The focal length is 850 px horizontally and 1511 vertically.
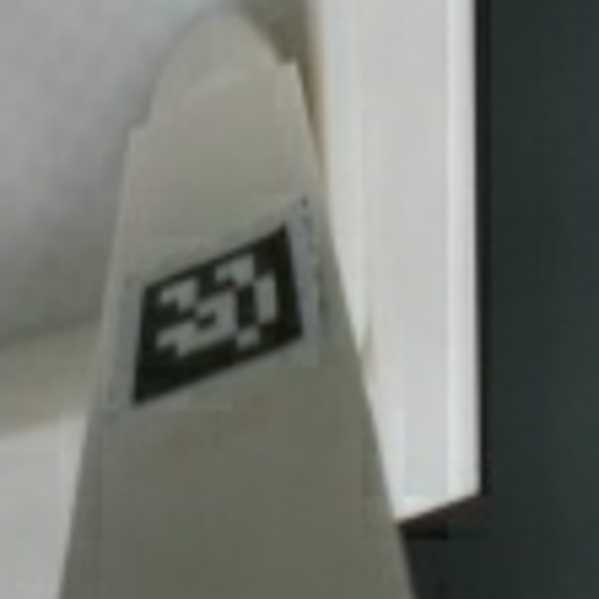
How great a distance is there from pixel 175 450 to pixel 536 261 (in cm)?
13.2

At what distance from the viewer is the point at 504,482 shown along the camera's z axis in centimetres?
22.5

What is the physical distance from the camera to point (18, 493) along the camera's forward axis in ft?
0.576

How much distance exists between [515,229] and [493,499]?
42mm

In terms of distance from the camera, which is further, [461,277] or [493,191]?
[493,191]

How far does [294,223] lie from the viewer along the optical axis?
12.9cm

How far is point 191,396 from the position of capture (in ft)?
0.351

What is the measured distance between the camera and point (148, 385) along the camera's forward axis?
0.362 ft

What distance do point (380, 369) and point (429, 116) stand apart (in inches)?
1.24

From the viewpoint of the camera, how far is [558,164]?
0.206 meters

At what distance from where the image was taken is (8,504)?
176mm

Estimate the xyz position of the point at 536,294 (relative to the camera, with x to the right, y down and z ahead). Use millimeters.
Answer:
(56, -1, 213)

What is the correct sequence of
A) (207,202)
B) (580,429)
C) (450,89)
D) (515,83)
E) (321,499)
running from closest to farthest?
(321,499)
(207,202)
(450,89)
(515,83)
(580,429)

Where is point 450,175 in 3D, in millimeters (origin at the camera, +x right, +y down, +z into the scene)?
(29, -14, 171)

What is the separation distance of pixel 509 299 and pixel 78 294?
10.3 centimetres

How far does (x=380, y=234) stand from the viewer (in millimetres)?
172

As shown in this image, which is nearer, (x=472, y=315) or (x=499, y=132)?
(x=472, y=315)

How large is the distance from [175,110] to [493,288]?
0.284 feet

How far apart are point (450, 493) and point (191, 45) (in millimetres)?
77

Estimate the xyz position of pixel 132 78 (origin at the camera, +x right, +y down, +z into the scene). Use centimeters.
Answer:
(-3.7, -2.8, 18.5)

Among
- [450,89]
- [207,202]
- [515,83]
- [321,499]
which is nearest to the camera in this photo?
[321,499]

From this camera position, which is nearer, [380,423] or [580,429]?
[380,423]

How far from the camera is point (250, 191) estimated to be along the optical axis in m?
0.137
